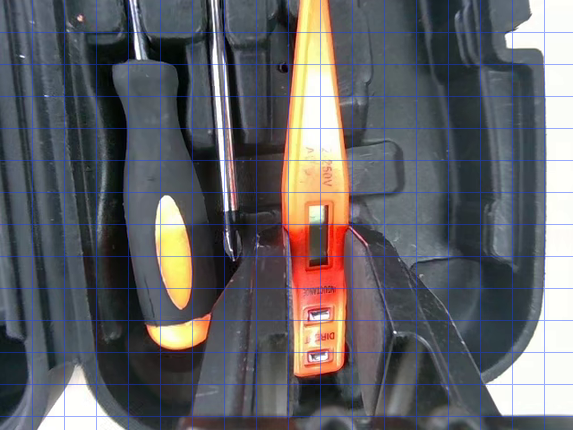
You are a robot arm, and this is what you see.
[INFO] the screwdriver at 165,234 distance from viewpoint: 95 mm.
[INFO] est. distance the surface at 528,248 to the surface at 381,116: 62 mm.
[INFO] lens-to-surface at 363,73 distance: 102 mm.
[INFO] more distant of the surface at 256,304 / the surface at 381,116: The surface at 381,116.
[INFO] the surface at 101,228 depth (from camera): 95 mm.
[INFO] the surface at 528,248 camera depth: 108 mm.
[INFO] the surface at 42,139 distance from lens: 88 mm.
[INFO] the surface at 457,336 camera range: 61 mm.
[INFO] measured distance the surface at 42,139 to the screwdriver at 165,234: 38 mm.
